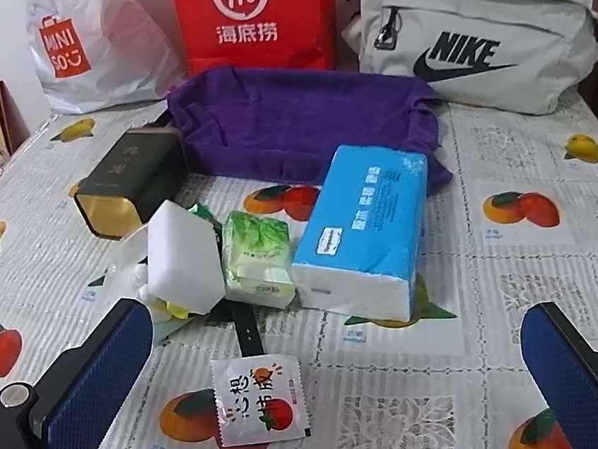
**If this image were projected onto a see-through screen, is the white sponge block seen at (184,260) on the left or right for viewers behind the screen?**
Right

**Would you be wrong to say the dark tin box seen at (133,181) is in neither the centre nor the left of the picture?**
Yes

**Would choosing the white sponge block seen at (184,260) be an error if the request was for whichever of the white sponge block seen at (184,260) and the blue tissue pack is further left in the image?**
No

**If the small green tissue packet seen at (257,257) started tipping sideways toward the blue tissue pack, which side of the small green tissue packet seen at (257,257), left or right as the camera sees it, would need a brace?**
Right

